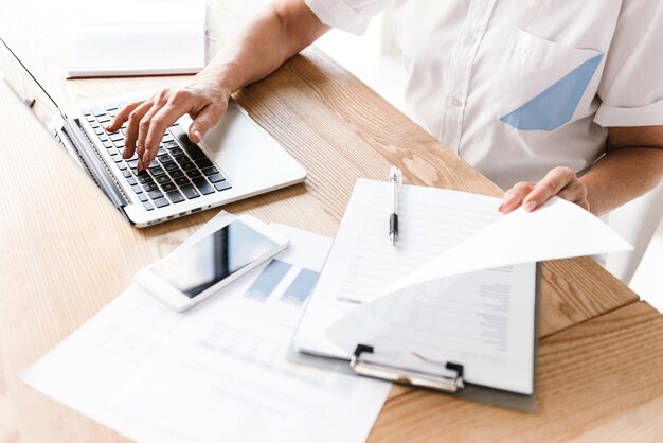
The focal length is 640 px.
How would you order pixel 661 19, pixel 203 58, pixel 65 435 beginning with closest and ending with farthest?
pixel 65 435 < pixel 661 19 < pixel 203 58

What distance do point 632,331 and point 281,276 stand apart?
0.38 metres

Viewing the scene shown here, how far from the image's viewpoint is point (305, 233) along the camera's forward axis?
782mm

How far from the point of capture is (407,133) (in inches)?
38.5

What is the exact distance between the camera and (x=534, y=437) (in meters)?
0.57

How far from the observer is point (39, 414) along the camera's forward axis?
0.57 metres

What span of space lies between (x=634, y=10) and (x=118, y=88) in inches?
31.8

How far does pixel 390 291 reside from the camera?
2.24ft

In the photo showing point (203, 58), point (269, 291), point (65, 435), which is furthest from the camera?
point (203, 58)

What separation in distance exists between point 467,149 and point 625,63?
0.94 ft

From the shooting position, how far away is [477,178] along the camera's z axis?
88 cm

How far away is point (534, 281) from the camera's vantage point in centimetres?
70

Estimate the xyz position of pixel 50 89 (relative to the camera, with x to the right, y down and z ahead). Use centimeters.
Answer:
(-46, -22, 105)

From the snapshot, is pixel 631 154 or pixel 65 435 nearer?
pixel 65 435

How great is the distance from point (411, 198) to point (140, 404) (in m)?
0.41

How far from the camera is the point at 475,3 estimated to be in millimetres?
1026

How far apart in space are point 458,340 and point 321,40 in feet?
8.07

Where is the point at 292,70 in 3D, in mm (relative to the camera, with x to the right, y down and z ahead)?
(-68, -266, 1127)

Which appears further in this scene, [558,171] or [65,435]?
[558,171]

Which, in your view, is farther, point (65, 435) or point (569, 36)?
point (569, 36)

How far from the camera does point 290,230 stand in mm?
786

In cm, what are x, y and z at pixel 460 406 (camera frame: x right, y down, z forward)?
(12, 17, 59)

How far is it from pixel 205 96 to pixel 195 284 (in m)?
0.37
